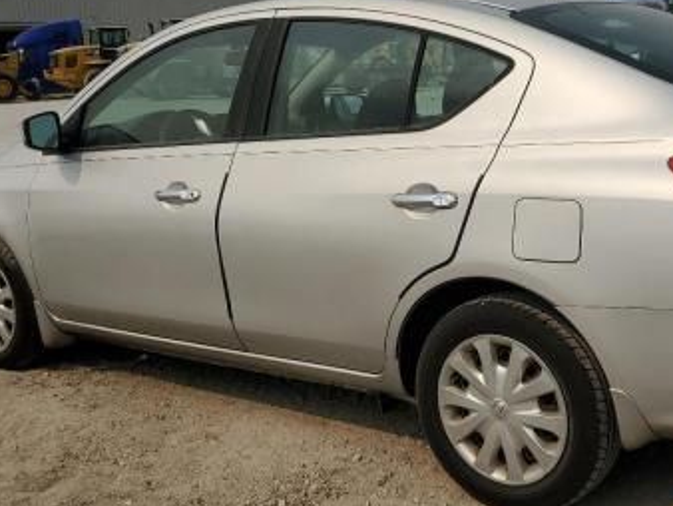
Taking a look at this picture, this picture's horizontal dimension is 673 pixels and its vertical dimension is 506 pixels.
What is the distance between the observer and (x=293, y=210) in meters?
3.47

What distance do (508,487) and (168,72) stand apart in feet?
7.05

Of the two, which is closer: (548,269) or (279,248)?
(548,269)

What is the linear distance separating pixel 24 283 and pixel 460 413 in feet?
7.66

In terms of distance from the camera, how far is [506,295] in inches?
117

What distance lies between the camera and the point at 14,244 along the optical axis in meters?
4.60

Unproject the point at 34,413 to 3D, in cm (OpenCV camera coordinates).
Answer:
(-123, 66, 437)

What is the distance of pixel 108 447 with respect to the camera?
3952 mm

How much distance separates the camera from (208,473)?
3.64 m

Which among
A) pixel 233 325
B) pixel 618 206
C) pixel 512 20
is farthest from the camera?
pixel 233 325

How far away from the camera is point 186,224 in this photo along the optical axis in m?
3.82

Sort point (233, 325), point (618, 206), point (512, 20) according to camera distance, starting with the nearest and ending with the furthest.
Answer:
point (618, 206)
point (512, 20)
point (233, 325)

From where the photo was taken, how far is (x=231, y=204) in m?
3.66

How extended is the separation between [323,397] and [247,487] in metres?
0.85

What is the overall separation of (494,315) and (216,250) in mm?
1196

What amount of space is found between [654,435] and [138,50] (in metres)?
2.53

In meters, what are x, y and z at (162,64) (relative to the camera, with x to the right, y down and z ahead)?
(-0.69, -0.75, 4.18)

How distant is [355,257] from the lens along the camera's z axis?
3.29m

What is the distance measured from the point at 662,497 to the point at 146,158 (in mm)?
2275

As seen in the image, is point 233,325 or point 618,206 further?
point 233,325

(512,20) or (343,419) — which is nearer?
(512,20)

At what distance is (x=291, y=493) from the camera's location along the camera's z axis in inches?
135

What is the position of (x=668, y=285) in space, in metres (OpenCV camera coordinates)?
(0.86, 0.09, 2.61)
